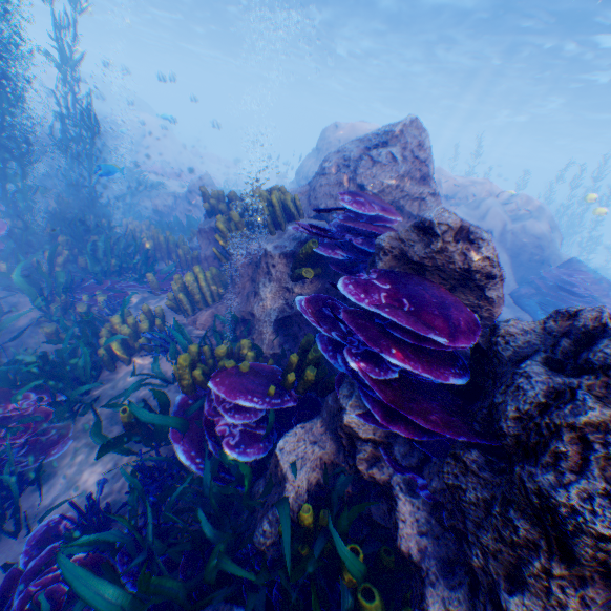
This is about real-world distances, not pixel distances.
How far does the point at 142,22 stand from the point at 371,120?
4412 centimetres

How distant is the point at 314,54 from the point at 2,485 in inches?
1528

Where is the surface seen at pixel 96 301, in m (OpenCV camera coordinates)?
(-4.05, -0.08, 6.49)

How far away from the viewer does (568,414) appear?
1.55 metres

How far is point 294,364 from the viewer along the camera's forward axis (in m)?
3.70

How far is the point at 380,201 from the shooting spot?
4.09m

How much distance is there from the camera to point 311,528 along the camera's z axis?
280cm

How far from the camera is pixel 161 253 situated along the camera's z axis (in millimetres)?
8477

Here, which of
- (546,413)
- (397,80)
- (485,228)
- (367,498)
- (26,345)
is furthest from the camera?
(397,80)

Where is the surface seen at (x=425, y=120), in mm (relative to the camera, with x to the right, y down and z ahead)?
(19098, -29483, 52732)

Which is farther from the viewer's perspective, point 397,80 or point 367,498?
point 397,80

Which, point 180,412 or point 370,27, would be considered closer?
point 180,412

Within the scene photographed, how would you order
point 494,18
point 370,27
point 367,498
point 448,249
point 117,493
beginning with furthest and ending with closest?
point 370,27
point 494,18
point 117,493
point 367,498
point 448,249

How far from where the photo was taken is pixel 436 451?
2744 mm

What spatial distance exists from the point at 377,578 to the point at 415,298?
85.1 inches

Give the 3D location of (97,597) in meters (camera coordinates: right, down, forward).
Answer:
(-1.36, 1.91, 2.24)

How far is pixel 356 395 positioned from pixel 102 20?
5337cm

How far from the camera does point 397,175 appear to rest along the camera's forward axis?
223 inches

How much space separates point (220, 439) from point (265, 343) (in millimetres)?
1388

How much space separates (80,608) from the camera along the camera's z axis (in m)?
2.49

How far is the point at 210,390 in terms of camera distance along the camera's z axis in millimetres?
4003

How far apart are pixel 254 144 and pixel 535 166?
85.0 metres

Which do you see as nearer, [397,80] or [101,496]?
[101,496]
